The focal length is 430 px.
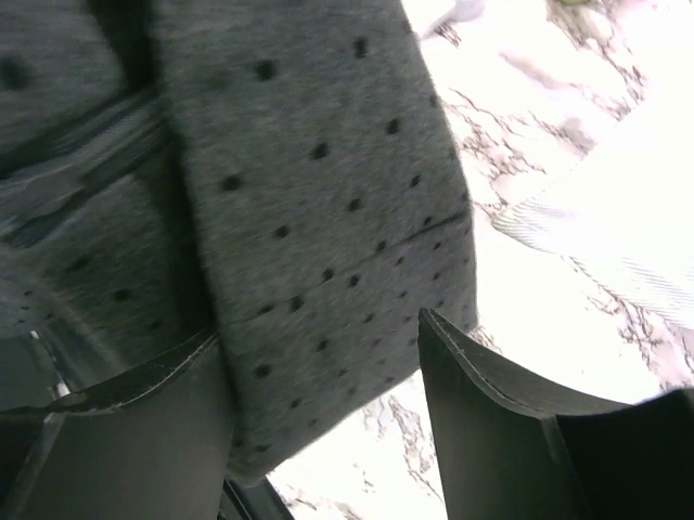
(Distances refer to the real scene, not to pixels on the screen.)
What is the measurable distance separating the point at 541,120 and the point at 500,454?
0.410m

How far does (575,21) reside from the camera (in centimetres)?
43.5

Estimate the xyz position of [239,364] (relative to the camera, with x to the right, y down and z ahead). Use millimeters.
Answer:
(-34, 31, 130)

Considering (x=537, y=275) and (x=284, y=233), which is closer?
(x=284, y=233)

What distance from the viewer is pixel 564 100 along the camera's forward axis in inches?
16.28

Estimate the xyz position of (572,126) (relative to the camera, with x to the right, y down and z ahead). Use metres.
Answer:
(0.214, -0.131, 0.407)

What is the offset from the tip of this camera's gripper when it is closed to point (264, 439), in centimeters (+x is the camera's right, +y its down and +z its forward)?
(-2.4, 4.3, 0.1)

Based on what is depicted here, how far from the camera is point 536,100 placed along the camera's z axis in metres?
0.413

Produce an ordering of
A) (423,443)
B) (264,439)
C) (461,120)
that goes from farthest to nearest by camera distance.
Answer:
1. (461,120)
2. (423,443)
3. (264,439)

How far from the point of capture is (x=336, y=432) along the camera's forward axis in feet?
1.117

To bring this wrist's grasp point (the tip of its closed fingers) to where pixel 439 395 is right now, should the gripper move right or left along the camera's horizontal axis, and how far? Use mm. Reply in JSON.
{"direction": "right", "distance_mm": 30}

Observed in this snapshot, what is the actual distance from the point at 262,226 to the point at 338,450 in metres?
0.271

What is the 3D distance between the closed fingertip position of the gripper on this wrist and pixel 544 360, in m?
0.276

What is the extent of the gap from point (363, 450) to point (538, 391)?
292 mm

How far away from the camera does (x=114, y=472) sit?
2.56 inches

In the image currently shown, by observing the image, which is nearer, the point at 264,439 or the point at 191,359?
the point at 191,359

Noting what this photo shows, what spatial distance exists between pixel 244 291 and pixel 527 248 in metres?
0.319

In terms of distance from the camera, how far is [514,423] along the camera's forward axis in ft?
0.206

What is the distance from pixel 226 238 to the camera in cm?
11.4

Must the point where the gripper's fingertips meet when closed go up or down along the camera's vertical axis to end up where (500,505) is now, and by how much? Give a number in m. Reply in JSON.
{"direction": "down", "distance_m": 0.023}

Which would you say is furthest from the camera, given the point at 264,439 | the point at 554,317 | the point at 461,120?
the point at 461,120

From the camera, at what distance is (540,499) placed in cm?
6.1

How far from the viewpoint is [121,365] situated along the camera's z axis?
128 millimetres

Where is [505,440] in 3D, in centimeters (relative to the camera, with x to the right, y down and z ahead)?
(2.5, 2.8, 6.7)

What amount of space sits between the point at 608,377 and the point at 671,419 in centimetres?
37.9

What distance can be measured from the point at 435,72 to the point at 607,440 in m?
0.429

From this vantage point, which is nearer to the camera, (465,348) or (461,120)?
(465,348)
